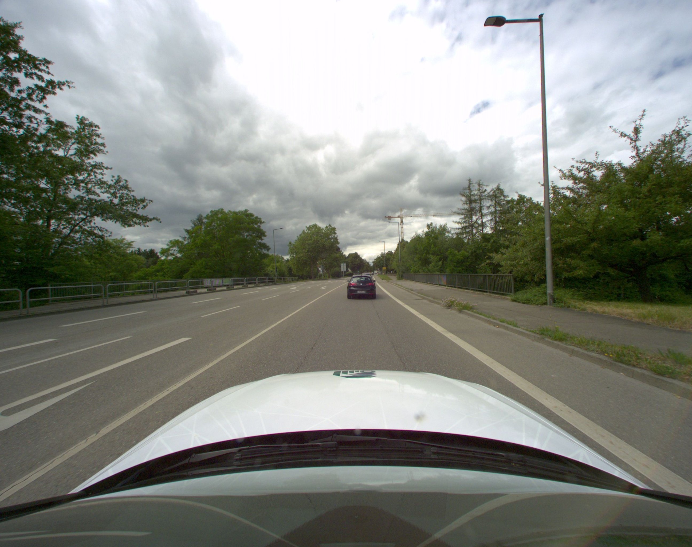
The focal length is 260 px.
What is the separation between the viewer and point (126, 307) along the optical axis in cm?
1290

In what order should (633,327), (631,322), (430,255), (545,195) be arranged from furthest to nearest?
(430,255), (545,195), (631,322), (633,327)

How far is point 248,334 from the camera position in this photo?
656cm

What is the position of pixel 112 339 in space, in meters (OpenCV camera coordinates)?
(-5.67, 1.59, 6.16)

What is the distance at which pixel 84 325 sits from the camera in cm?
807

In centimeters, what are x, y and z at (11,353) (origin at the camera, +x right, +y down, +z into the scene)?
(-689, 162, 525)

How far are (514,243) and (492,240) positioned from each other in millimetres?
19741

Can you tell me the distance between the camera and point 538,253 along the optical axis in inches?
442

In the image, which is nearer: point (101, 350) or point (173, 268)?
point (101, 350)

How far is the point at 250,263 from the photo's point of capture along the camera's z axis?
42543 millimetres

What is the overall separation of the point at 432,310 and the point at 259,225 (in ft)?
124

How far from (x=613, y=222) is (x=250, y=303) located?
15.4 metres

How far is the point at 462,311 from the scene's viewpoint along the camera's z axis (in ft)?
31.4

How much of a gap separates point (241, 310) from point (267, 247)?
1343 inches

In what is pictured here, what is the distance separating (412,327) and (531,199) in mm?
10137

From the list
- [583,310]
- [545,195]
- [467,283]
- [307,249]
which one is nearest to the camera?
[583,310]

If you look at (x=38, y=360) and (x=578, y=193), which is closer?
(x=38, y=360)

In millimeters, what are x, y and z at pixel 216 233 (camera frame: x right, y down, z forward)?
(-20703, -5783, 39908)

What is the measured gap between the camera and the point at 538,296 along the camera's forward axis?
9.72 metres

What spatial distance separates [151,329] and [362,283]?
32.1 feet

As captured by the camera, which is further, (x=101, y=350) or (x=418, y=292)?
(x=418, y=292)

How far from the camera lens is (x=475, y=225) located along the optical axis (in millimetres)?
38552

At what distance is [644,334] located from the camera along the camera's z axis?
17.4 ft
